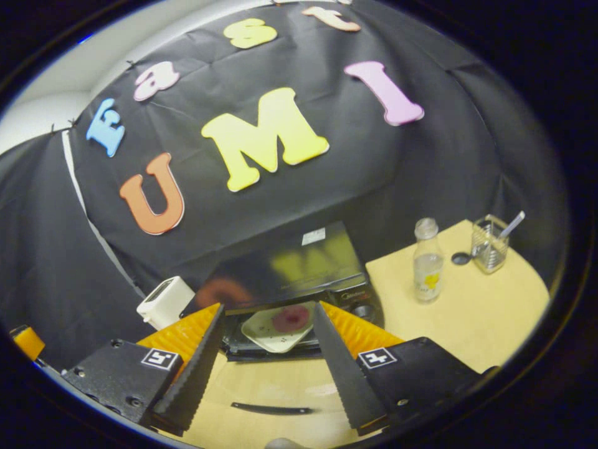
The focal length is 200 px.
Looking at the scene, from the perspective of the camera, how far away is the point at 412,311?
0.326 metres

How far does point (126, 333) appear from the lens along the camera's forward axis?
1.350 feet

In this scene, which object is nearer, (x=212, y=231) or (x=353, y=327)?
(x=353, y=327)

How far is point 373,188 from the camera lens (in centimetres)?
60.5

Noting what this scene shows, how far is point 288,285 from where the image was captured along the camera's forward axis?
30.4 cm

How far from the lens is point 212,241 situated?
0.674m

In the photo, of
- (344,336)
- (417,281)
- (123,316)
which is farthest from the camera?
(123,316)

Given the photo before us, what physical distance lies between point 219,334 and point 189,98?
80.8 cm

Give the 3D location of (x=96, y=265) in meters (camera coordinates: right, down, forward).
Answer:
(-0.840, 0.195, 0.493)

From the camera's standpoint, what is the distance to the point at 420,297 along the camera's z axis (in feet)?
1.125

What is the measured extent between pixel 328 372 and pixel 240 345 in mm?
200

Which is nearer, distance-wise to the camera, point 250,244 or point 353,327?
point 353,327

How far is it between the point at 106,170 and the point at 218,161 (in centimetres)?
59.4

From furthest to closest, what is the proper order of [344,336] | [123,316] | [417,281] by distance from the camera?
[123,316]
[417,281]
[344,336]

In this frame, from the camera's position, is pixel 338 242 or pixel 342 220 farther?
pixel 342 220

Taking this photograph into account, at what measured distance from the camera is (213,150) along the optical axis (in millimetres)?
585

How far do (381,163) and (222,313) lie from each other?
0.632 m

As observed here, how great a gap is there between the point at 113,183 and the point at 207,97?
1.941ft

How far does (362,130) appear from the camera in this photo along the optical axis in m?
0.552

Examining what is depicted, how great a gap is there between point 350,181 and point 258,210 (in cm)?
31.6

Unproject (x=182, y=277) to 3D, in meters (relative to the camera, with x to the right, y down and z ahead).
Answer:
(-0.494, 0.264, 0.726)

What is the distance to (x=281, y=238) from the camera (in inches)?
25.83

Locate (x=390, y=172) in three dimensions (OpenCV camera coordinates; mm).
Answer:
(307, -191, 586)
